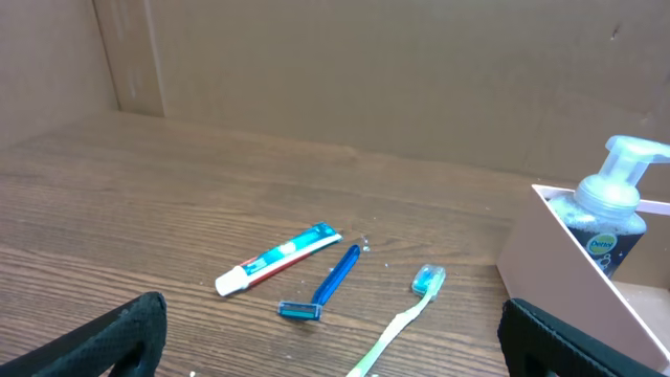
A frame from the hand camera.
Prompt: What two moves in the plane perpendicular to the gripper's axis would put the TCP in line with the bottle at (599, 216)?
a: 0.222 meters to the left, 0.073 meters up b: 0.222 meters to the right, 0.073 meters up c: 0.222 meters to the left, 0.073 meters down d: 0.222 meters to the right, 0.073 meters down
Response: d

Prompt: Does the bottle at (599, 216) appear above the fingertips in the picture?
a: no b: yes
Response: b

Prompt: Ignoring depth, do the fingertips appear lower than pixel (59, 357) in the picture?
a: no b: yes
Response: a

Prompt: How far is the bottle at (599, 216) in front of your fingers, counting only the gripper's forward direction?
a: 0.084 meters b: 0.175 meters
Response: b

